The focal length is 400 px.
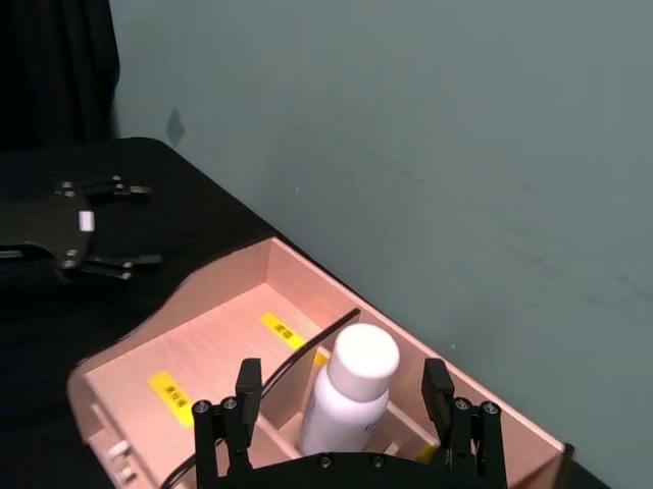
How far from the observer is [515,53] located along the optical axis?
34.0 centimetres

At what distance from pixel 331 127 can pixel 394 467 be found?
449 mm

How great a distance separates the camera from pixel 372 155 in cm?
47.3

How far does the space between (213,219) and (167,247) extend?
96mm

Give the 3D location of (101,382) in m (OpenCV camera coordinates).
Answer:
(-0.156, 0.097, 0.279)

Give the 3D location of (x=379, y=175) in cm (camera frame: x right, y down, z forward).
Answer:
(6.5, -8.2, 47.5)

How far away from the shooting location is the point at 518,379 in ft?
1.412

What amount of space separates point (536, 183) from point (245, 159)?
0.432 m

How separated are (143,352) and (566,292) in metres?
0.371

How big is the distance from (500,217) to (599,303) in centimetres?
11.3

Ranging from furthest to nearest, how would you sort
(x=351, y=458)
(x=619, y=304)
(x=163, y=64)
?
(x=163, y=64) → (x=619, y=304) → (x=351, y=458)

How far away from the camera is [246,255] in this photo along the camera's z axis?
1.153 ft

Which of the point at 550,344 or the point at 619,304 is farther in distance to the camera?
the point at 550,344

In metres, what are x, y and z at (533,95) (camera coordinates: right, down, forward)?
(0.178, -0.128, 0.340)

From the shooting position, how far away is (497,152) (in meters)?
0.375

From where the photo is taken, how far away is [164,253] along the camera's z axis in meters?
0.532

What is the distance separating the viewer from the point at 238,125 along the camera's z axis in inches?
24.74

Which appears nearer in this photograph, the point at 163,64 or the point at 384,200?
the point at 384,200

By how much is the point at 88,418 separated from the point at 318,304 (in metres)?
0.200

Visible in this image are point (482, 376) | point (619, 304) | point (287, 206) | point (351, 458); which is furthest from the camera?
point (287, 206)

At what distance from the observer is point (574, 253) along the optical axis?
35.6cm

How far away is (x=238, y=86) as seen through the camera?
0.600 metres

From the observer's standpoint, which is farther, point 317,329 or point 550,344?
point 550,344
